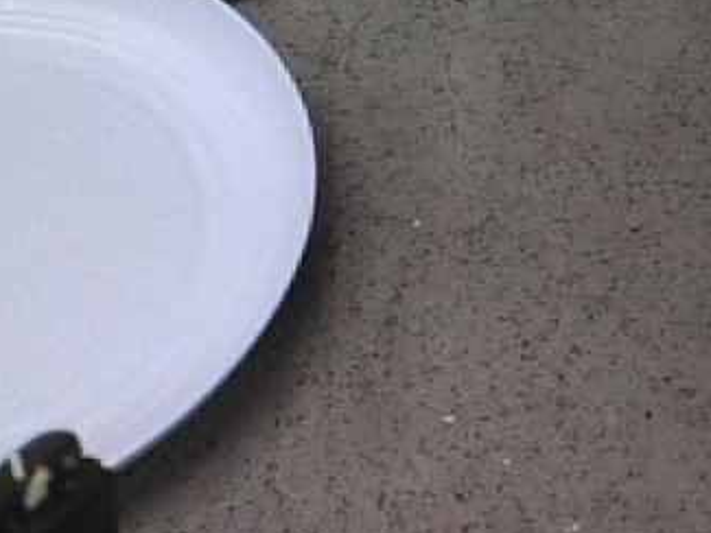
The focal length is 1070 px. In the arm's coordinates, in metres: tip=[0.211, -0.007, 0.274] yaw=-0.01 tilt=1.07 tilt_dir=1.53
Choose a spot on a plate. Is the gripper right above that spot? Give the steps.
Plate: at (27, 160)
Spot straight below the gripper: below the image
Offset right in the image ≈ -0.128 m
Offset up in the image ≈ 0.191 m
Image right, in the arm's axes = (cos(yaw), sin(yaw)) = (cos(-0.01), sin(-0.01)) = (1.000, -0.010)
Image up, in the arm's axes = (-sin(yaw), cos(yaw)) = (0.010, 1.000)
Move = offset right · image right + offset up · image up = -0.128 · (1.000, -0.010) + 0.191 · (0.010, 1.000) = (-0.126, 0.192) m
Goal = tip + move = (0.211, -0.007) + (-0.126, 0.192) = (0.085, 0.185) m
Length of the move = √((-0.126)² + 0.192²) = 0.230 m
Lined up (within 0.02 m)? 0.230 ≥ 0.02, so no
